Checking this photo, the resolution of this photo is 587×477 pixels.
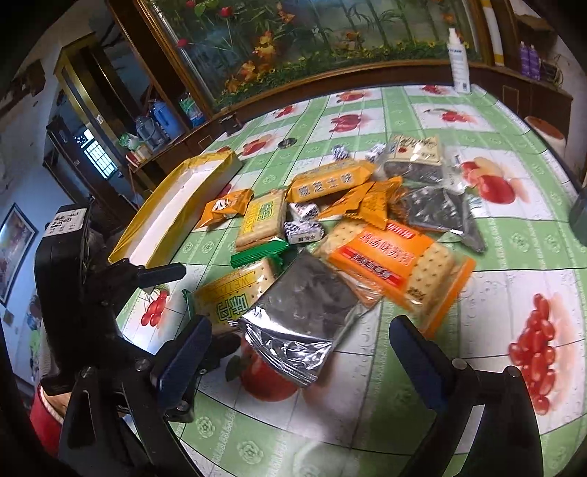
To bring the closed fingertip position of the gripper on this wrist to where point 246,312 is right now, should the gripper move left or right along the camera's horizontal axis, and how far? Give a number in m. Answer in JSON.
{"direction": "left", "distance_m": 0.037}

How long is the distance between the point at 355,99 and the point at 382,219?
443 mm

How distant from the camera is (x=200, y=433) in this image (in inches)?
5.32

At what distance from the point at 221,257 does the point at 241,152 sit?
0.310 m

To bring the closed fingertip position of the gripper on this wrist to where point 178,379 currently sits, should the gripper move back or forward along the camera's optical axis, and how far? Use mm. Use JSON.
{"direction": "back", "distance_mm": 62}

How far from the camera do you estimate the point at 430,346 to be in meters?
0.076

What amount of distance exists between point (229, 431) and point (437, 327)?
0.177 metres

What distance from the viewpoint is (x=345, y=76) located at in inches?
35.81

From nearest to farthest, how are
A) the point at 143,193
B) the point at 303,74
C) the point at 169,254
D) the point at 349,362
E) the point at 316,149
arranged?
the point at 349,362, the point at 169,254, the point at 316,149, the point at 303,74, the point at 143,193

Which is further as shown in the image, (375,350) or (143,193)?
(143,193)

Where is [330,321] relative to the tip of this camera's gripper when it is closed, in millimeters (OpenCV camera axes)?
(19, 8, 10)

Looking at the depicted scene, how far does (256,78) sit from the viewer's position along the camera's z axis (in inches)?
41.13

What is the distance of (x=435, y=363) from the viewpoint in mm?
66

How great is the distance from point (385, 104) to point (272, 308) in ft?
1.518

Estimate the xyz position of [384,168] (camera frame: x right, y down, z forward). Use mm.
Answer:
(94, -94, 227)

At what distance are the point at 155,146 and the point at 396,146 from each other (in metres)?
1.891

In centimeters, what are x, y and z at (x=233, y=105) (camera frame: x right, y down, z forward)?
(-43.3, -95.8, 119.9)

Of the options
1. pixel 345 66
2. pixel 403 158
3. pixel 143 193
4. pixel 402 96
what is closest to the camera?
pixel 403 158

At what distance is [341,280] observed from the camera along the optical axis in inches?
6.03

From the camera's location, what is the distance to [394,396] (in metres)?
0.115

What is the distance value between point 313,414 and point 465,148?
0.342 m

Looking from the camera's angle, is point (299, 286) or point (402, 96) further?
point (402, 96)

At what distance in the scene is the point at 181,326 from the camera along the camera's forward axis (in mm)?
218

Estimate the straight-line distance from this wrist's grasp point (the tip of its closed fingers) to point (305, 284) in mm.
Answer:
27

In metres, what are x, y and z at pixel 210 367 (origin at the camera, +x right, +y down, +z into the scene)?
(-0.056, 0.073, 0.121)

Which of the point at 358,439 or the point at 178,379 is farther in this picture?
the point at 358,439

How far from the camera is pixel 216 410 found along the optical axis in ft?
0.483
